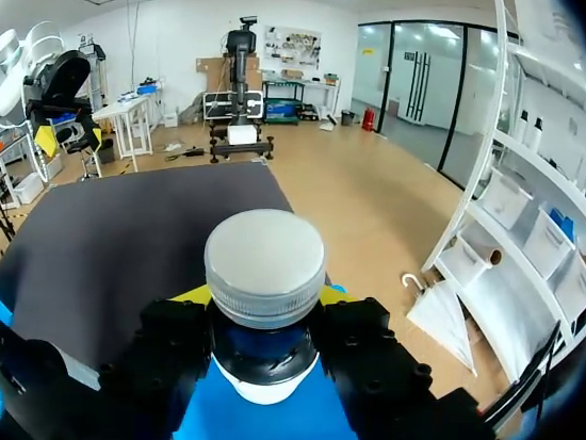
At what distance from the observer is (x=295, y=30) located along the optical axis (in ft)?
10.095

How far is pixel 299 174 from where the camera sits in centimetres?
225.8

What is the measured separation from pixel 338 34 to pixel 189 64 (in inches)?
115.89

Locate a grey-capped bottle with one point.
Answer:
(264, 263)

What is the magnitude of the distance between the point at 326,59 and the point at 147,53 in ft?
11.108

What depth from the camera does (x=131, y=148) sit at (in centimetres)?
160.1

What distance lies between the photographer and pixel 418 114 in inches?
114.00

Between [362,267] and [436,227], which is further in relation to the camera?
[436,227]

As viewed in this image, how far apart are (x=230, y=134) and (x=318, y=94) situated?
2.715 metres

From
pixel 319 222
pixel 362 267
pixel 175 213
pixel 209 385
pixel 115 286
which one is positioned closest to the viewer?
pixel 209 385

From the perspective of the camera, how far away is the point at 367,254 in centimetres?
147.8

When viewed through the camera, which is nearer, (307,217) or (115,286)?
(115,286)

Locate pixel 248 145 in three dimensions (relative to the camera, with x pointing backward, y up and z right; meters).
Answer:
(-2.244, 0.782, -0.459)

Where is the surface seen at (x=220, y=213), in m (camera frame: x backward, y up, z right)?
(-0.396, 0.011, -0.133)

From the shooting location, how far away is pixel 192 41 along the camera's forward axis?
8.510 feet

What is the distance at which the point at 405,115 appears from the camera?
3159mm

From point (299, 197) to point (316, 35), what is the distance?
3598 mm

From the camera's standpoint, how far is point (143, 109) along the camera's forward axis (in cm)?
194.9

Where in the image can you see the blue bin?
(267, 423)

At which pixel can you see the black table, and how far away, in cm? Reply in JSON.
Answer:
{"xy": [129, 222], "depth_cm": 33.8}
